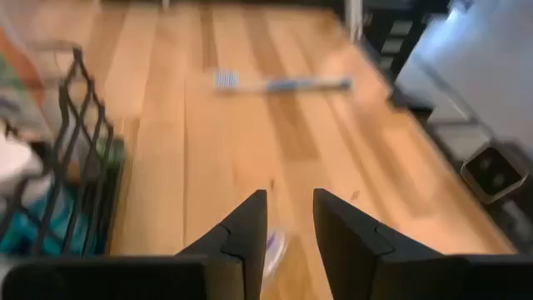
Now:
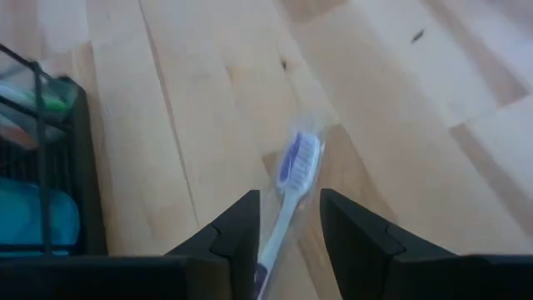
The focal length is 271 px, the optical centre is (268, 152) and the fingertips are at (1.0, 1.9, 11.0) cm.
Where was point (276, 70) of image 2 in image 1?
[266, 185]
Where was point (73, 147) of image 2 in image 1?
[112, 193]
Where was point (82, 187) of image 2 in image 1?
[108, 229]
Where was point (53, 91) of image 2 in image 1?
[112, 148]
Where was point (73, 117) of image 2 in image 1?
[118, 171]
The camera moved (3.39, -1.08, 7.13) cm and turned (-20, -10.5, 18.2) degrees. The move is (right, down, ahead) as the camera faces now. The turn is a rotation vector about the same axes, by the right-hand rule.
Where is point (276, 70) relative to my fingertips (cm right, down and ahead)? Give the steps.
Same point in image 1: (266, 185)
Lens distortion: small
With the camera's turn undone = (266, 185) rotated by (20, 10.5, -18.2) degrees = (312, 81)
Shift in x = 312 - 276 = 36 px
Pixels from centre = 312 - 268 = 44 px
Depth = (focal length × move right - pixels from centre × move ahead) / shift = (271 × 3.39 - 44 × 7.13) / 36 = (918.69 - 313.72) / 36 = 604.97 / 36 = 16.8 cm
Right of the camera = (x - centre x) × depth / focal length = (276 - 268) × 16.8 / 271 = 0.5 cm
Down from the camera = (y - centre y) × depth / focal length = (70 - 152) × 16.8 / 271 = -5.1 cm
From the fingertips = (right, down, depth) - fingertips = (0.5, -5.1, 16.8) - (1.0, 1.9, 11.0) = (-0.5, -7.0, 5.8) cm
Between the fingers? no
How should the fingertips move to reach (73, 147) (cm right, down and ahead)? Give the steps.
Same point in image 1: (112, 193)
Lens distortion: small
With the camera's turn undone = (112, 193) rotated by (20, 10.5, -18.2) degrees = (178, 135)
Shift in x = 178 - 73 = 105 px
Pixels from centre = 178 - 268 = -90 px
Depth = (focal length × move right - pixels from centre × move ahead) / shift = (271 × 3.39 - (-90) × 7.13) / 105 = (918.69 - (-641.7)) / 105 = 1560.39 / 105 = 14.9 cm
Right of the camera ≈ -10.9 cm
Down from the camera ≈ -0.3 cm
From the fingertips = (right, down, depth) - fingertips = (-10.9, -0.3, 14.9) - (1.0, 1.9, 11.0) = (-11.9, -2.2, 3.9) cm
Between the fingers? no
